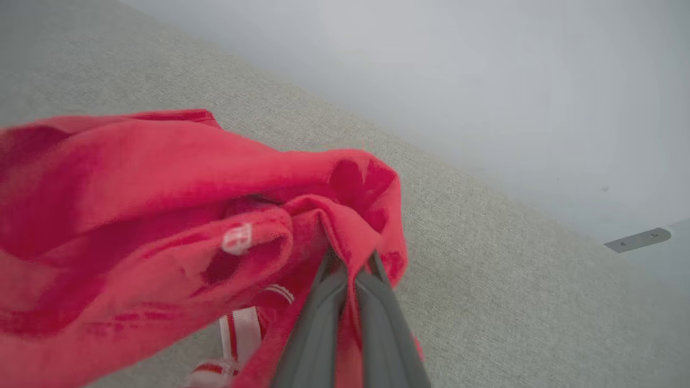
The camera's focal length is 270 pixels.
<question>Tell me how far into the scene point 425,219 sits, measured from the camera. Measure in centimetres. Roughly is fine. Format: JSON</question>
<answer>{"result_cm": 24}</answer>
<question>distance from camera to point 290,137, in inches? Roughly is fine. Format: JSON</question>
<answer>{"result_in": 10}</answer>
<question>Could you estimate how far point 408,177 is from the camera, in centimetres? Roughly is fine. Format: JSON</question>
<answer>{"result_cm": 26}</answer>
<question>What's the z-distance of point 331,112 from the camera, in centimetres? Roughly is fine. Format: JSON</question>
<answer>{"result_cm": 29}</answer>
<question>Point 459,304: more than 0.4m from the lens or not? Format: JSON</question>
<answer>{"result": false}</answer>
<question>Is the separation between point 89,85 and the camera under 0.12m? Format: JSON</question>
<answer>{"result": false}</answer>
